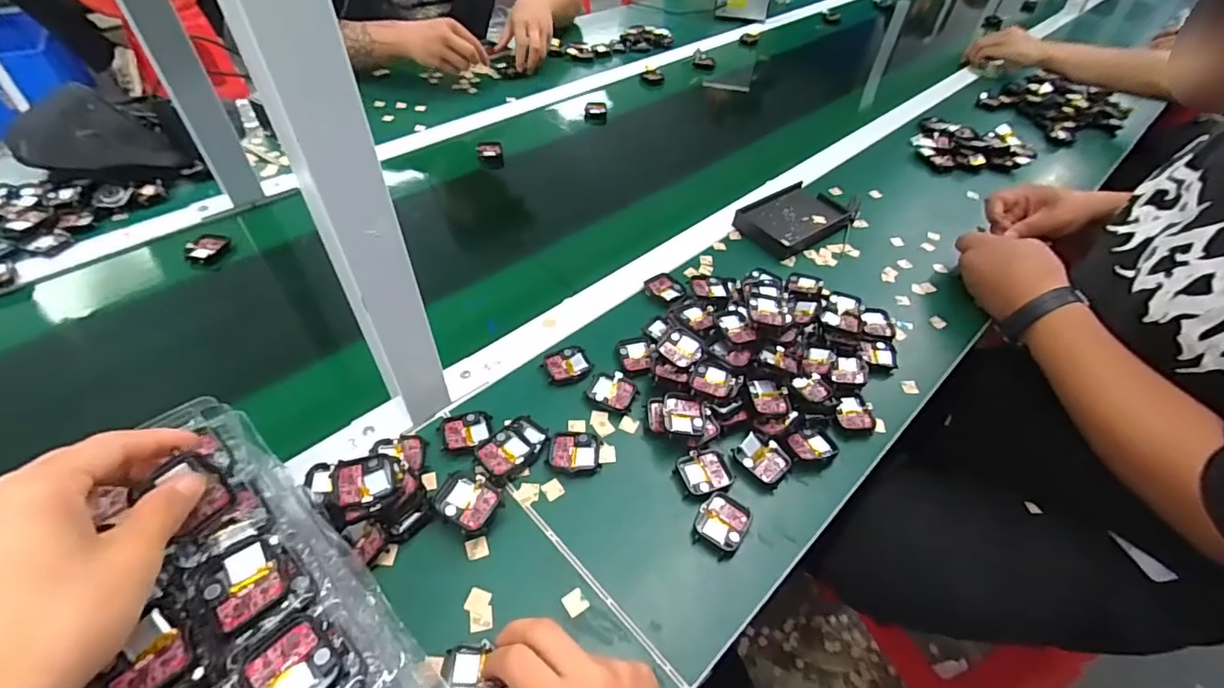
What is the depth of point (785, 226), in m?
0.707
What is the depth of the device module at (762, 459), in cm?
46.9
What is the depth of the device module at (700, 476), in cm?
45.6
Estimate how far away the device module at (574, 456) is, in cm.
46.5
